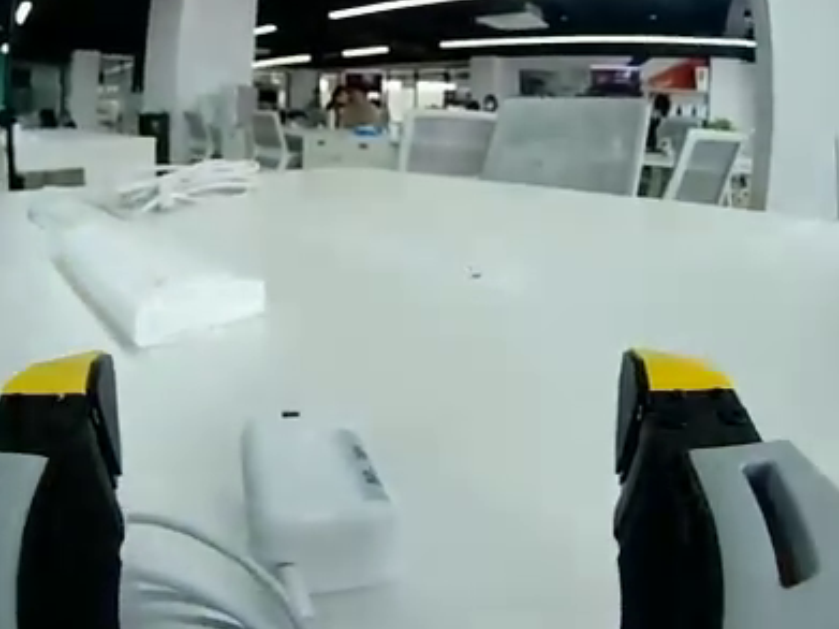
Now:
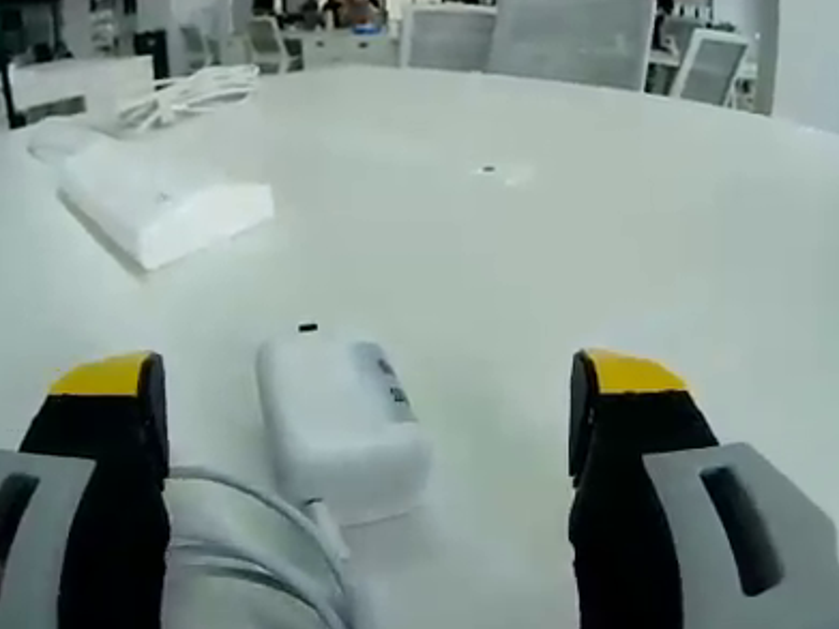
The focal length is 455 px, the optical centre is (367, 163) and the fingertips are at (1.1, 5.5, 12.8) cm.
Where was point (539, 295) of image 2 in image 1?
[518, 393]
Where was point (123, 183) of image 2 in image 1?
[119, 261]
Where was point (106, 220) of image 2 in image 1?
[100, 293]
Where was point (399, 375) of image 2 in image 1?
[373, 461]
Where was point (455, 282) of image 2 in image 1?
[437, 380]
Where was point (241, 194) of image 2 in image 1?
[233, 286]
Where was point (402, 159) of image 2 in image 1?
[391, 263]
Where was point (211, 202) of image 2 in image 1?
[204, 291]
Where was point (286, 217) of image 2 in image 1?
[276, 313]
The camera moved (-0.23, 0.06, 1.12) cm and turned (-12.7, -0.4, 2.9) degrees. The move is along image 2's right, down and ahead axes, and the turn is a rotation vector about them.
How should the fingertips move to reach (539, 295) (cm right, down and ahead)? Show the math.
In image 1: (518, 393)
Lens distortion: too large to triangulate
Estimated depth ≈ 19.3 cm
Right of the camera ≈ 7.9 cm
Down from the camera ≈ 6.1 cm
From the fingertips = (right, down, depth) - fingertips = (7.9, 6.1, 19.3) - (1.1, 5.5, 12.8) = (6.8, 0.6, 6.5) cm
Between the fingers? no
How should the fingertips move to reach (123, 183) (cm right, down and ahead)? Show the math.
In image 1: (119, 261)
Lens distortion: too large to triangulate
Estimated depth ≈ 27.0 cm
Right of the camera ≈ -16.2 cm
Down from the camera ≈ 1.3 cm
From the fingertips = (right, down, depth) - fingertips = (-16.2, 1.3, 27.0) - (1.1, 5.5, 12.8) = (-17.3, -4.2, 14.2) cm
Between the fingers? no
